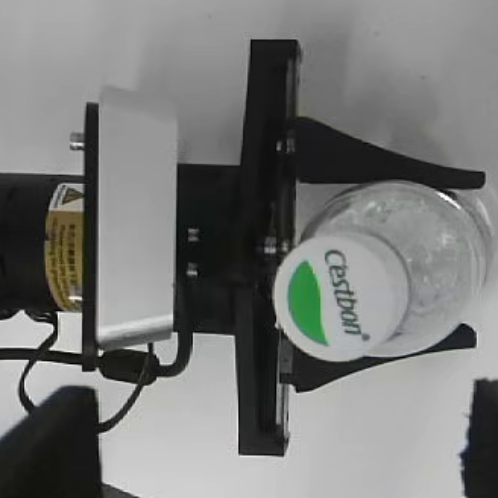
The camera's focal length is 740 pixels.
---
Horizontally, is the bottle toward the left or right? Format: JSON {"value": "right"}
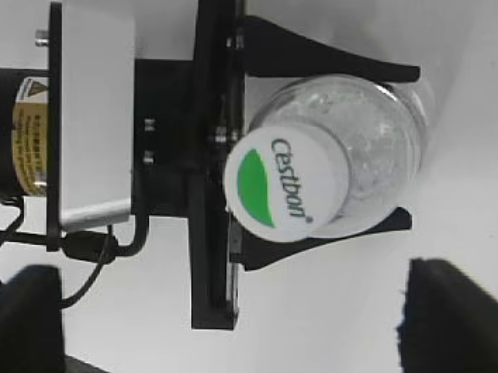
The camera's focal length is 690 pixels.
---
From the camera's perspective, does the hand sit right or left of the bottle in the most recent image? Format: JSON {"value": "left"}
